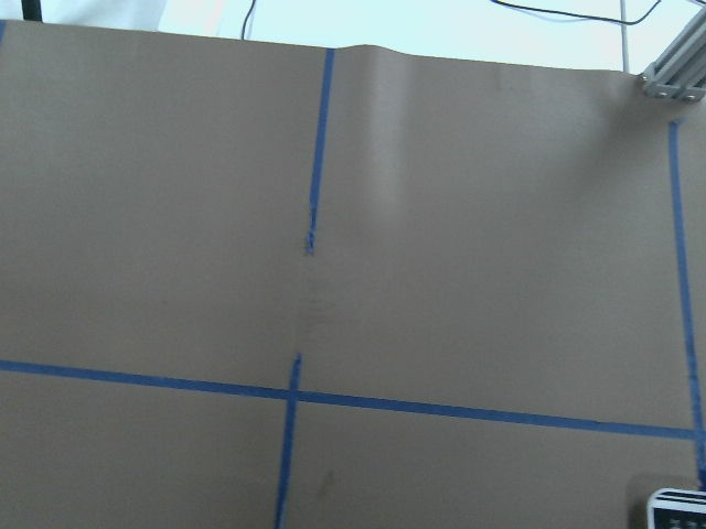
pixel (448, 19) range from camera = 73.5 cm
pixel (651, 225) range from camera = 55.5 cm
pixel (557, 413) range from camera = 50.7 cm
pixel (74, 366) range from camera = 52.0 cm
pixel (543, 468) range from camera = 49.4 cm
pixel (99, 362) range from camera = 52.2 cm
